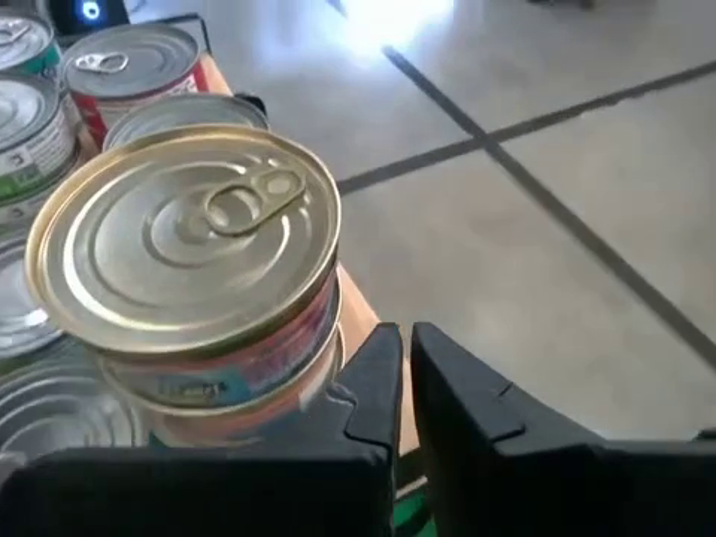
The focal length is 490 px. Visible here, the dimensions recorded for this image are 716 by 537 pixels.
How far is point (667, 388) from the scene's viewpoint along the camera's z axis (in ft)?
4.354

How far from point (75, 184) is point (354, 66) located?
2.509m

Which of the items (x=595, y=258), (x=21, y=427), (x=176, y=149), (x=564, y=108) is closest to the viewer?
(x=176, y=149)

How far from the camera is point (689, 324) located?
1.459 metres

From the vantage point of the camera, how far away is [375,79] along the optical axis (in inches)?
93.02

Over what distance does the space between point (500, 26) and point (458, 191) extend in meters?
1.412

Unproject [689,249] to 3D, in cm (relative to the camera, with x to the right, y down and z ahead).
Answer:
(114.7, -6.4, 164.5)

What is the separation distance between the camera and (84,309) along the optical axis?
11.9 cm

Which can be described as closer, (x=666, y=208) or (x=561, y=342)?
(x=561, y=342)

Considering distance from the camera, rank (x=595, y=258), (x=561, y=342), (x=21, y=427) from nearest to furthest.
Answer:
(x=21, y=427) → (x=561, y=342) → (x=595, y=258)

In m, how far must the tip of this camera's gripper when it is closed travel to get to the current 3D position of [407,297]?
1.453

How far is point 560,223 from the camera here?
68.51 inches

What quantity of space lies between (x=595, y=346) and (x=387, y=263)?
69.0 cm

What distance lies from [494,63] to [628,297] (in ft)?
4.809

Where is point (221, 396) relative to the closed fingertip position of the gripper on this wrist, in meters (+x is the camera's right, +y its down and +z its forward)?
(-0.050, 0.017, 0.024)

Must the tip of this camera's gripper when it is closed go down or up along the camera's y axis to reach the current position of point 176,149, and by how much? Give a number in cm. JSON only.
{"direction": "up", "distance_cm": 5.6}

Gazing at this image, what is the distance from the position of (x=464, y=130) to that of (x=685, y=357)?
1.215m

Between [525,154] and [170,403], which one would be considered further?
[525,154]

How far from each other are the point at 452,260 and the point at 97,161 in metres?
1.544

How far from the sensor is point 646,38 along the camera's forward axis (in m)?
2.598

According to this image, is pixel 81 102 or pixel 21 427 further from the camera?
pixel 81 102

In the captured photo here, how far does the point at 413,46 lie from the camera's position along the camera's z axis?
8.407 ft

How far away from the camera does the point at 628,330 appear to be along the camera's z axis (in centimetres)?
144.9

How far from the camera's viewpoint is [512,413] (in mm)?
66

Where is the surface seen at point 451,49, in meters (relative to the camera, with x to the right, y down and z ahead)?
(0.491, -1.149, 2.534)

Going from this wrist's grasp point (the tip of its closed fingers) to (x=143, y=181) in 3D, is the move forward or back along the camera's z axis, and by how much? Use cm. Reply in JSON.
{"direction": "forward", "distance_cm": 3.8}

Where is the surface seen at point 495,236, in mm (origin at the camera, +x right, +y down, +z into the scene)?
(486, -113, 1705)
